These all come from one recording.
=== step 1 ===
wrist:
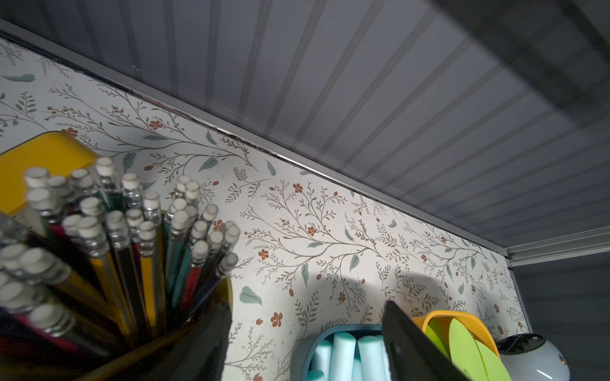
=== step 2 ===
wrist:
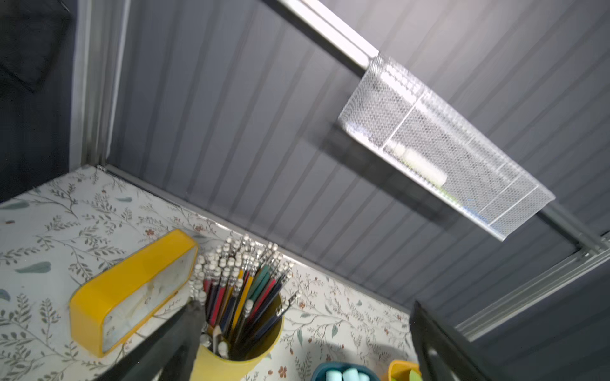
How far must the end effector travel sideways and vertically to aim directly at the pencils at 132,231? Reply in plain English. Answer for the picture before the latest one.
Jog 88 millimetres left and 21 millimetres up.
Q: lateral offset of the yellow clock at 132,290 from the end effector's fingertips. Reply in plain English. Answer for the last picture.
Approximately 201 millimetres left.
